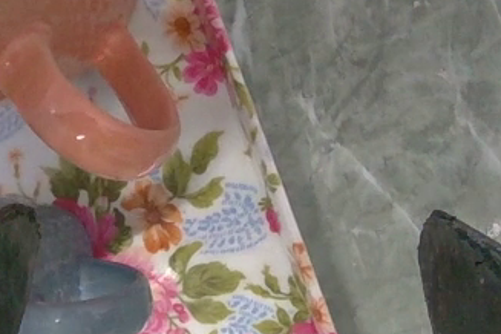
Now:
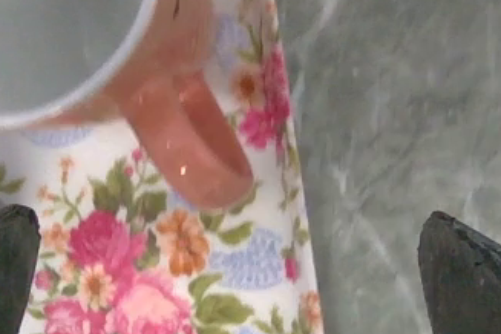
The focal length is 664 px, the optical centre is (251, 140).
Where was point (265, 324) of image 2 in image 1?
[259, 286]
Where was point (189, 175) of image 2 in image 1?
[88, 143]
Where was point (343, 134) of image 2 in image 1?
[300, 56]
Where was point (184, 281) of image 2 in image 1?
[163, 256]
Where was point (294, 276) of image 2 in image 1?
[278, 228]
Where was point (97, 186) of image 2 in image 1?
[52, 173]
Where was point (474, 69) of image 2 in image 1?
out of view
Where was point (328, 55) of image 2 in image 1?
out of view
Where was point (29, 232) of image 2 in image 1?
on the gripper
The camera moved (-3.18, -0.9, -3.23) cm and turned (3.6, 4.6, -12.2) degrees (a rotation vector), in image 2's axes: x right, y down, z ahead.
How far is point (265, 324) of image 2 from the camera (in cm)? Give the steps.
Match in image 1: (259, 286)
Lens distortion: small
Without the rotation = (259, 286) rotated by (-3.6, -4.6, 12.2) degrees = (170, 323)
Parallax in x = 170 - 265 = -95 px
Pixels from centre = 170 - 251 = -81 px
Depth = (focal length × move right - pixels from centre × move ahead) / parallax = (664 × (-3.18) - (-81) × (-3.23)) / (-95) = (-2111.52 - 261.63) / (-95) = -2373.15 / (-95) = 25.0 cm
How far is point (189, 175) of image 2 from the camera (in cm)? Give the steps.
Match in image 1: (88, 143)
Lens distortion: small
Without the rotation = (88, 143) rotated by (-3.6, -4.6, 12.2) degrees = (29, 144)
Parallax in x = 29 - 189 = -160 px
Pixels from centre = 29 - 251 = -222 px
Depth = (focal length × move right - pixels from centre × move ahead) / parallax = (664 × (-3.18) - (-222) × (-3.23)) / (-160) = (-2111.52 - 717.06) / (-160) = -2828.58 / (-160) = 17.7 cm
